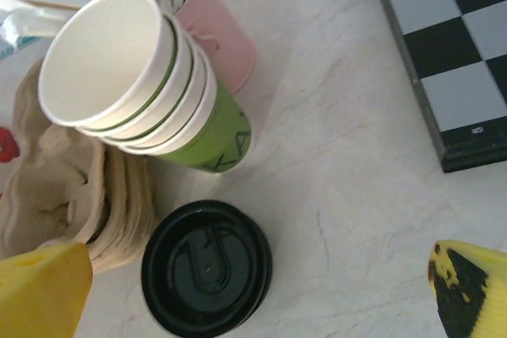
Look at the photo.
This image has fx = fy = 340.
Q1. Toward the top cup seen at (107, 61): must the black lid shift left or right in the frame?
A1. left

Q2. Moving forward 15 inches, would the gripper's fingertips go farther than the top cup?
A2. yes

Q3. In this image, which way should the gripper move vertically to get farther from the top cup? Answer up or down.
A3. down

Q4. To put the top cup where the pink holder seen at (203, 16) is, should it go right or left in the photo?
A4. right

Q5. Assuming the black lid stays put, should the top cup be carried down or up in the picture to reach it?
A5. down

